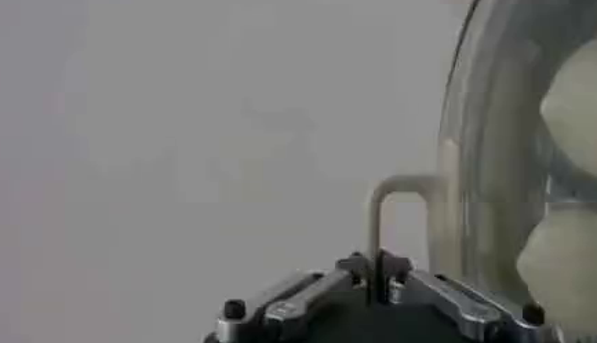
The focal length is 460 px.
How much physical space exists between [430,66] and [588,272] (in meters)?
0.36

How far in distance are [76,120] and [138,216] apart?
142 millimetres

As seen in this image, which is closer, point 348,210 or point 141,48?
point 348,210

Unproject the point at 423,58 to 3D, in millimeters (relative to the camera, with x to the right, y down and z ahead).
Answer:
(156, -140, 546)

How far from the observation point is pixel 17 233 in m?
0.53

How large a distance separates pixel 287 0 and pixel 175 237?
1.056ft

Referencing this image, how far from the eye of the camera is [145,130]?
545 mm

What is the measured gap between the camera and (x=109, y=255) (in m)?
0.51

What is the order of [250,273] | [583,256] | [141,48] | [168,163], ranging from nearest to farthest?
[583,256]
[250,273]
[168,163]
[141,48]

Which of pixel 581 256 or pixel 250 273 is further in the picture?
pixel 250 273

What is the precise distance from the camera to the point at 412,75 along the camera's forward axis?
0.54 m

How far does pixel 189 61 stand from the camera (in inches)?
22.24

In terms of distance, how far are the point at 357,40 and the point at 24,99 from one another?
0.40 meters

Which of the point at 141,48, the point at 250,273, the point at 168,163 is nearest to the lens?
the point at 250,273

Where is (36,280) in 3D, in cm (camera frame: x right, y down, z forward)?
(-27.0, 11.2, 51.0)

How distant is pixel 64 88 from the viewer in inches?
22.30

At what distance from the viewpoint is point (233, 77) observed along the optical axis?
553mm

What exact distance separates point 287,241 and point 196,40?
27.5 cm

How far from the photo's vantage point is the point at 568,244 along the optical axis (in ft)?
0.81

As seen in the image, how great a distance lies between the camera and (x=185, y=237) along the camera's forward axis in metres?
0.51

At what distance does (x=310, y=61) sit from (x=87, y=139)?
274 mm

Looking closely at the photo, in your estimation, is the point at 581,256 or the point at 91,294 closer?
the point at 581,256

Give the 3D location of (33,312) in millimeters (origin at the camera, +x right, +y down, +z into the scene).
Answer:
(-267, 142, 501)
